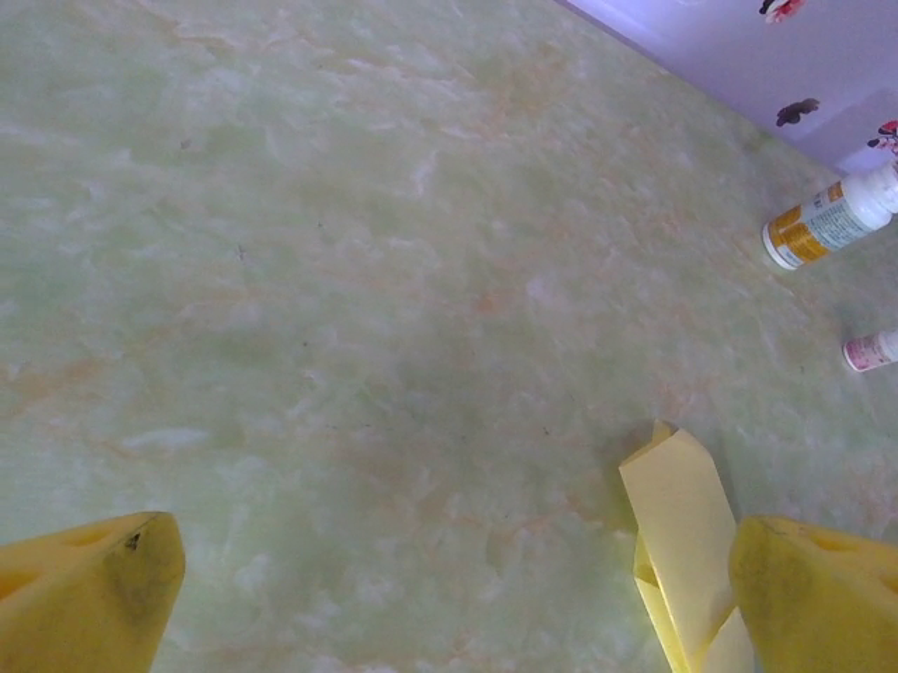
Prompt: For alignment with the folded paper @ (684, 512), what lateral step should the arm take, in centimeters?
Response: right 13.1 centimeters

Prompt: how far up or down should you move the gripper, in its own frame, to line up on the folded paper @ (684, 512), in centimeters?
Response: down 17.1 centimeters

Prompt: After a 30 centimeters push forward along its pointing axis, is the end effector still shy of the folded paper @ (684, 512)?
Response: nope

